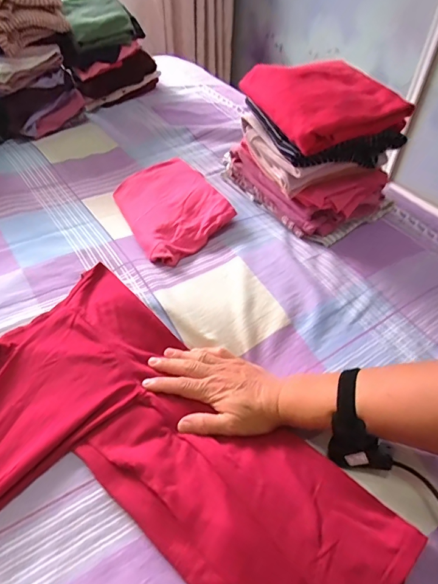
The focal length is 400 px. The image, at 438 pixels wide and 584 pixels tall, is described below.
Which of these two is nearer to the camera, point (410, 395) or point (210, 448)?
point (410, 395)

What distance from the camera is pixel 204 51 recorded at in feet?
5.05

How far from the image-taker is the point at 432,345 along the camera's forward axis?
0.55 m

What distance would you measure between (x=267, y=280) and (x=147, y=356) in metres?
0.22

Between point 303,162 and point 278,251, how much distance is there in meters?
0.15

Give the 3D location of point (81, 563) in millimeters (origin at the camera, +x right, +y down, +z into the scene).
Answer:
(-135, 267, 390)

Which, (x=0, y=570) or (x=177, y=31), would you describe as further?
(x=177, y=31)

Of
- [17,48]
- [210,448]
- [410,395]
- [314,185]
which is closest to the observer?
[410,395]

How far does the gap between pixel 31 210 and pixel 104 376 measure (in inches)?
15.53

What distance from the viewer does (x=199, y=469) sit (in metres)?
0.44

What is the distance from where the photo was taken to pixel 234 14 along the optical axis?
146.3 centimetres

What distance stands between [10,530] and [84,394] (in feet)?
0.49

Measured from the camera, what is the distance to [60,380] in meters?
0.50

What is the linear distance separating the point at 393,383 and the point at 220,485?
212 mm

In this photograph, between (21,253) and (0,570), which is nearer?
(0,570)

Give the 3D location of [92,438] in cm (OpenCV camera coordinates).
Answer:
(-14.7, 16.9, 46.0)

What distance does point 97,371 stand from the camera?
20.11 inches

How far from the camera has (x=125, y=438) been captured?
462 mm

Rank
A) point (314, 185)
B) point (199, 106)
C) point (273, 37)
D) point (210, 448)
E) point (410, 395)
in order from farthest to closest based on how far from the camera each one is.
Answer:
point (273, 37)
point (199, 106)
point (314, 185)
point (210, 448)
point (410, 395)

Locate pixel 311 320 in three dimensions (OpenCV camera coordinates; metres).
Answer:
(0.135, 0.042, 0.580)

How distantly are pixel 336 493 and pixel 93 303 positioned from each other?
0.40m

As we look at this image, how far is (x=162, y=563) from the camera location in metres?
0.39

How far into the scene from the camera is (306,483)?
439 mm
